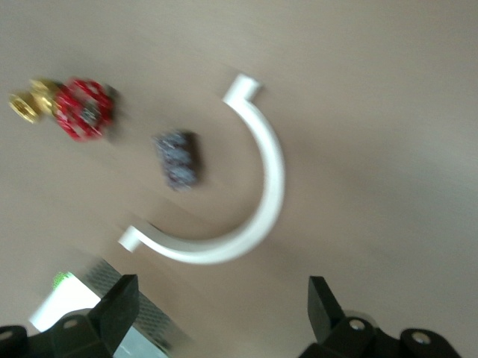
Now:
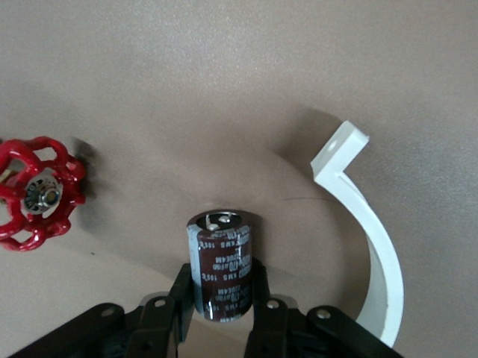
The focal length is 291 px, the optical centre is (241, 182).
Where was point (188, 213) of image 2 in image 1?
[165, 130]
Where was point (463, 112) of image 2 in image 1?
[313, 69]
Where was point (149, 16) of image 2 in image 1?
[147, 17]
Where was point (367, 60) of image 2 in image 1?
[261, 40]
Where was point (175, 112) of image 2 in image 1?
[161, 70]
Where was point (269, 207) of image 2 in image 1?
[213, 126]
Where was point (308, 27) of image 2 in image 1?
[229, 23]
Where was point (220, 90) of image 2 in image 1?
[185, 58]
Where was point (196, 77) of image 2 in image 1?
[172, 50]
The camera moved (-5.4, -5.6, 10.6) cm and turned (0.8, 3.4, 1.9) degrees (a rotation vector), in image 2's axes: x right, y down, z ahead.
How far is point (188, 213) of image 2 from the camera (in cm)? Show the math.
In image 1: (165, 130)
Lens distortion: small
With the camera's turn undone = (165, 130) rotated by (-0.8, -3.4, -1.9) degrees = (145, 136)
Parallax in y = 136 - 213 = -77 px
Pixels from centre = 136 - 182 = -46 px
Depth = (focal length · move down - pixels from centre · move ahead) / parallax = (291 · (-5.6) - (-46) · 10.6) / (-77) = (-1629.6 - (-487.6)) / (-77) = -1142 / (-77) = 14.8 cm
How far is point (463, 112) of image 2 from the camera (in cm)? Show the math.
In image 1: (313, 69)
Lens distortion: small
With the camera's turn undone = (313, 69) rotated by (-0.8, -3.4, -1.9) degrees = (291, 73)
Parallax in x = 291 - 463 = -172 px
Pixels from centre = 291 - 241 = 50 px
Depth = (focal length · move right - pixels from centre · move ahead) / parallax = (291 · (-5.4) - 50 · 10.6) / (-172) = (-1571.4 - 530) / (-172) = -2101.4 / (-172) = 12.2 cm
